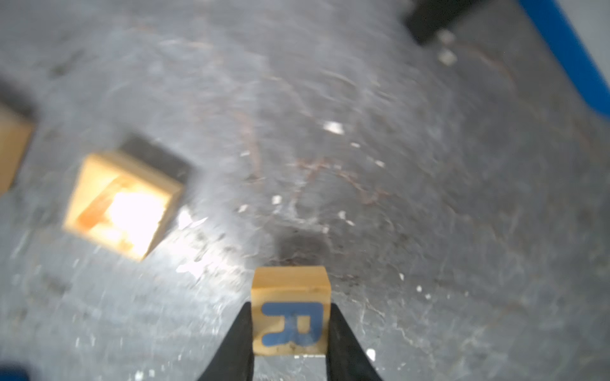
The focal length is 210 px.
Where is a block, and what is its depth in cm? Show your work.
Pixel: (291, 291)
Edge pixels: (251, 311), (329, 310)
Size in pixels = √((329 − 251)² + (311 − 310)²) = 78 px
Real size ≈ 3.0 cm
Depth = focal length × real size ÷ size in pixels = 210 × 3.0 ÷ 78 = 8.1 cm
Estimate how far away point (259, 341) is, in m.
0.083
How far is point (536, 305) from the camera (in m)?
0.121
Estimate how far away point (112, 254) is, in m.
0.097
